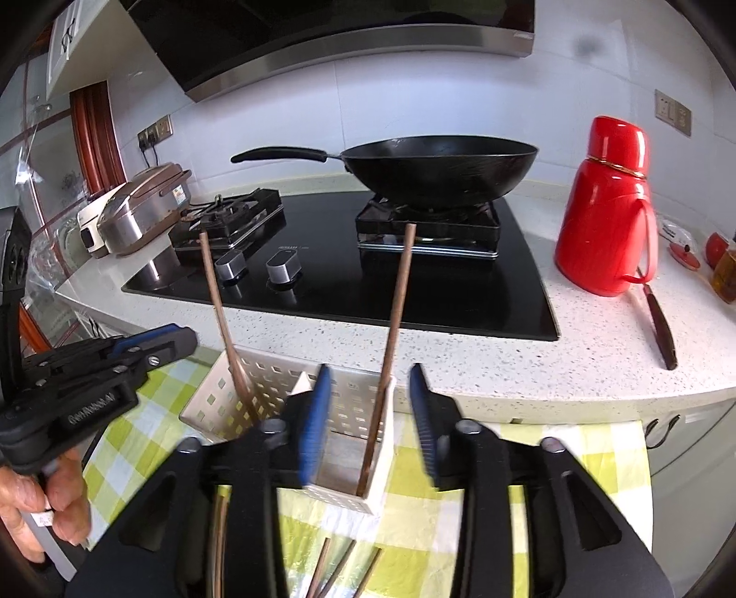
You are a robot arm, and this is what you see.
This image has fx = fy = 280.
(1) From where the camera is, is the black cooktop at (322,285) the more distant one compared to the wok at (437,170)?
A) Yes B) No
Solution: A
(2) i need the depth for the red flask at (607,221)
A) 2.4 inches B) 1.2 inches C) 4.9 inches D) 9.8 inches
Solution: D
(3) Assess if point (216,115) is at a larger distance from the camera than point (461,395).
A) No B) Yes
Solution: B
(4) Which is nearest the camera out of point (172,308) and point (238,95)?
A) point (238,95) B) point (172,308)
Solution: B
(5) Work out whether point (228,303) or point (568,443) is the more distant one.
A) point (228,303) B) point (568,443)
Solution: A
